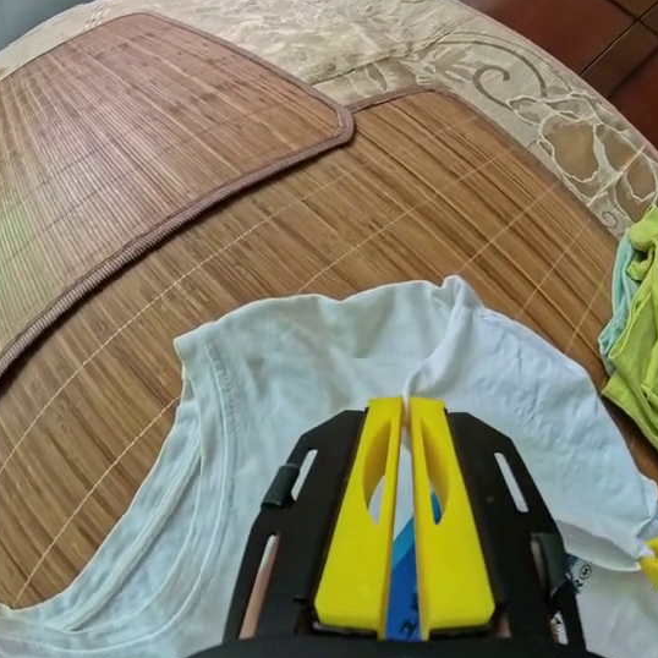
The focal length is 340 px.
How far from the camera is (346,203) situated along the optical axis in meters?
0.329

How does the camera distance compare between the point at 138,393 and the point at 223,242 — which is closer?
the point at 138,393

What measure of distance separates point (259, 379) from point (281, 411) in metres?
0.026

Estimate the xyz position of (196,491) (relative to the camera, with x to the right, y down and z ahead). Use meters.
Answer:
(-0.091, 0.099, 0.202)

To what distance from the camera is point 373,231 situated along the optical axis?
1.046 feet

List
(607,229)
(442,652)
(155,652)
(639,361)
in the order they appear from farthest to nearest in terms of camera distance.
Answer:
(607,229), (639,361), (155,652), (442,652)

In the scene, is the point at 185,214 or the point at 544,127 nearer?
the point at 185,214

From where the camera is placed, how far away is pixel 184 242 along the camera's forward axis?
0.933 ft

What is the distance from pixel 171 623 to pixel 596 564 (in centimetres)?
35.4

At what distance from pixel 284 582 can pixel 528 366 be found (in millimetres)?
264

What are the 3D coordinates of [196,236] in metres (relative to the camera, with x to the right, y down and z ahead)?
(-0.114, -0.081, 0.288)

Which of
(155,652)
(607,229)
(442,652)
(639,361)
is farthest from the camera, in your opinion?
(607,229)

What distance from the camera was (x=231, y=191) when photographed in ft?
1.013

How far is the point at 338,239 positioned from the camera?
30.8 centimetres

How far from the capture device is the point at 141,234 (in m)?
0.278

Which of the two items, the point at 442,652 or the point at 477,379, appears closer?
the point at 442,652

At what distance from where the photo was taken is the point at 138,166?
0.316 meters

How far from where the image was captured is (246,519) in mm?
199

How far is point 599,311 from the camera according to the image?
0.334m

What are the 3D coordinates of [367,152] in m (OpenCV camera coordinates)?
(0.034, -0.199, 0.367)

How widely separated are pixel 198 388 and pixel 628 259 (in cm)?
52.9

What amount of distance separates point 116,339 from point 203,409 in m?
0.092

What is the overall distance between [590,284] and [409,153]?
27.1 cm
